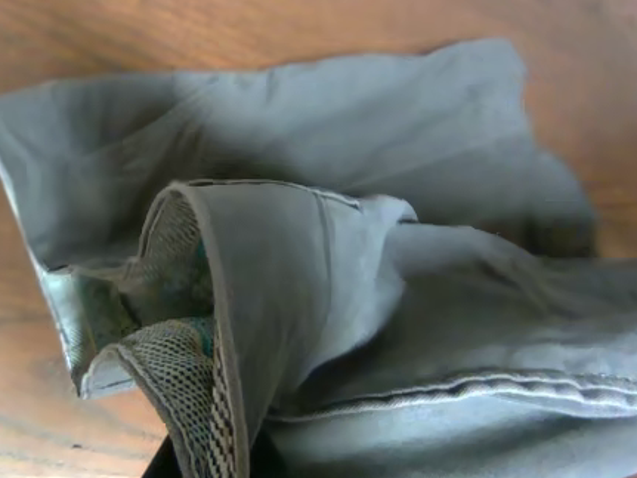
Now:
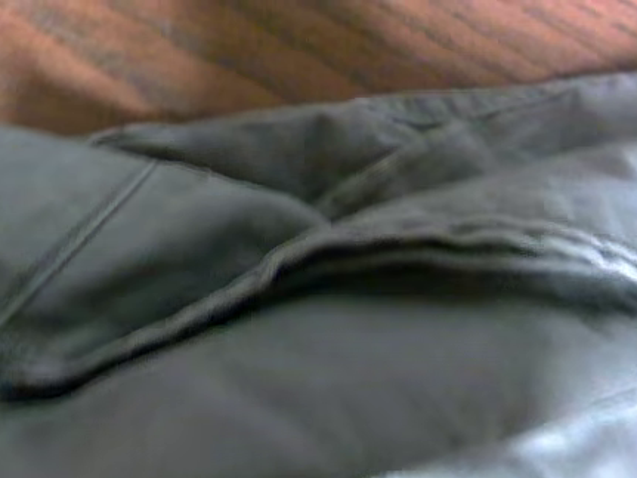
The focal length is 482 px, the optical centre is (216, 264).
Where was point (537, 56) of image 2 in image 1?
[250, 45]
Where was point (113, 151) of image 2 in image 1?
[84, 80]
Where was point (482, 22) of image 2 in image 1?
[225, 33]
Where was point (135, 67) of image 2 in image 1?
[89, 50]
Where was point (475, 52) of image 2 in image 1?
[224, 43]
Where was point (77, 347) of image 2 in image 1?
[81, 148]
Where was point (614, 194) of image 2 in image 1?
[289, 90]
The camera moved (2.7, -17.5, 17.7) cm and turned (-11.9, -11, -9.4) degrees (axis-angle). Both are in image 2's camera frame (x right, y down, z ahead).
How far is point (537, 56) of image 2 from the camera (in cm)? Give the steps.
Match in image 1: (250, 45)
Lens distortion: small
With the camera's turn undone = (250, 45) rotated by (11.9, 11, 9.4) degrees = (408, -85)
Shift in y = -85 − 56 = -141 px
Pixels from centre = -85 − 264 = -349 px
Depth = (focal length × move down − pixels from centre × move ahead) ÷ shift = (482 × (-17.5) − (-349) × 17.7) ÷ (-141) = (-8435 − (-6177.3)) ÷ (-141) = -2257.7 ÷ (-141) = 16.0 cm
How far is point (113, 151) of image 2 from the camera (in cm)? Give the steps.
Match in image 1: (84, 80)
Lens distortion: small
With the camera's turn undone = (84, 80) rotated by (11.9, 11, 9.4) degrees = (213, -53)
Shift in y = -53 − 151 = -204 px
Pixels from centre = -53 − 264 = -317 px
Depth = (focal length × move down − pixels from centre × move ahead) ÷ shift = (482 × (-17.5) − (-317) × 17.7) ÷ (-204) = (-8435 − (-5610.9)) ÷ (-204) = -2824.1 ÷ (-204) = 13.8 cm
